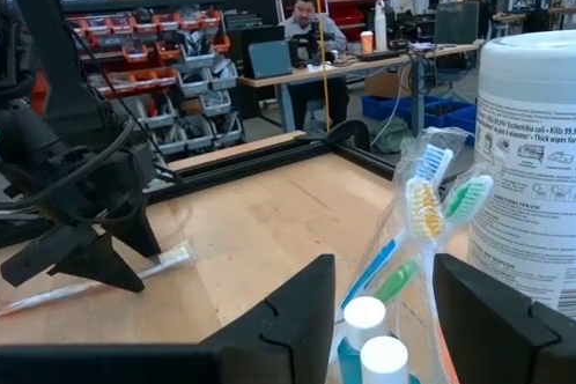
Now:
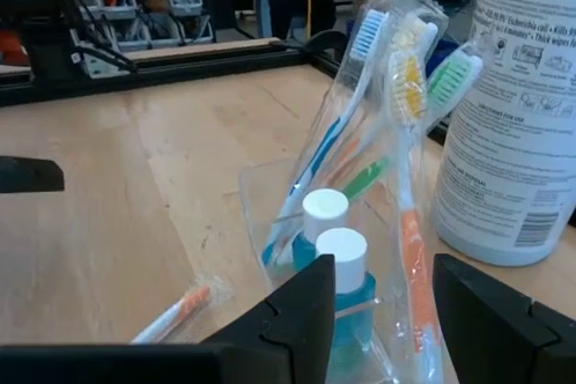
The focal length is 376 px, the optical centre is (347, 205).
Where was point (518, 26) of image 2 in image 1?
[518, 129]
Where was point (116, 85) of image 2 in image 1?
[163, 195]
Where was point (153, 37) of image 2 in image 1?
[189, 137]
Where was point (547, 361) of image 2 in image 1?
on the gripper
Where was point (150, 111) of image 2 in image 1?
[194, 215]
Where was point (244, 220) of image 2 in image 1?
hidden
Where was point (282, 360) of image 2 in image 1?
on the gripper
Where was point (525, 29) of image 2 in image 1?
[524, 131]
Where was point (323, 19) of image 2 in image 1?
[337, 99]
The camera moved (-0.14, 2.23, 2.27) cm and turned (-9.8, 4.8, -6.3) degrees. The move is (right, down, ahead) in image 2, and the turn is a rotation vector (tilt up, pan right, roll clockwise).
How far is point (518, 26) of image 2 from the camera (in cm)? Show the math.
Same point in image 1: (518, 129)
Lens distortion: small
With the camera's turn undone = (518, 129) rotated by (9.8, -4.8, 6.3) degrees = (499, 81)
Disparity in y = 81 - 26 = 55 px
Pixels from centre = 81 - 205 = -124 px
Depth = (focal length * move down - pixels from centre * move ahead) / disparity = (376 * 2.23 - (-124) * 2.27) / 55 = (838.48 - (-281.48)) / 55 = 1119.96 / 55 = 20.4 cm
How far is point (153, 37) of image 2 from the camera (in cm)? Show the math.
Same point in image 1: (189, 137)
Lens distortion: small
With the camera's turn undone = (189, 137) rotated by (9.8, -4.8, 6.3) degrees = (154, 43)
Disparity in y = 43 - 37 = 6 px, too small to triangulate
Estimated depth: about 187.7 cm
